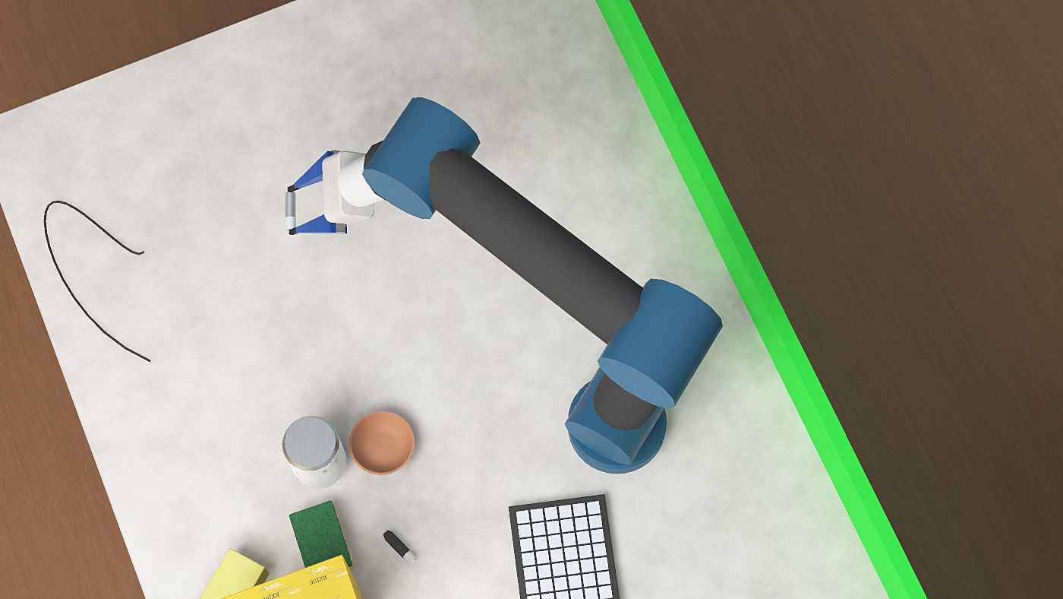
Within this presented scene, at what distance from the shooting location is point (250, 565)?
2.529 m

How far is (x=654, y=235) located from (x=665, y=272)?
57 mm

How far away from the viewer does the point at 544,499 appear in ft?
8.536

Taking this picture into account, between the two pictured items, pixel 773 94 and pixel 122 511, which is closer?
pixel 122 511

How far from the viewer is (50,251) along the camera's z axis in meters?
2.717

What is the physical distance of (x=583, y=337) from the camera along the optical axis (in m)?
2.674

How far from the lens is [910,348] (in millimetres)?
3389

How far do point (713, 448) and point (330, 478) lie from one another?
51.7 cm

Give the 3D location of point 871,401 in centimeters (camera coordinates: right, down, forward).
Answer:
(59.0, 17.7, 335.9)

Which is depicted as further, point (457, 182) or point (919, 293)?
point (919, 293)

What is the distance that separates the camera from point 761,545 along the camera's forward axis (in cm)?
257.9

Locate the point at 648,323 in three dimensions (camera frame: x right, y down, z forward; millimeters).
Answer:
(131, 27, 2162)

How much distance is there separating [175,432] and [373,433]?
0.888ft

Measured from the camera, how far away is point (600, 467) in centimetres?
258.9

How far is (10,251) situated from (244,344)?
96.3cm

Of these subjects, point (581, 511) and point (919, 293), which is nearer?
point (581, 511)

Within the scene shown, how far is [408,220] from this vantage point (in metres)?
2.731
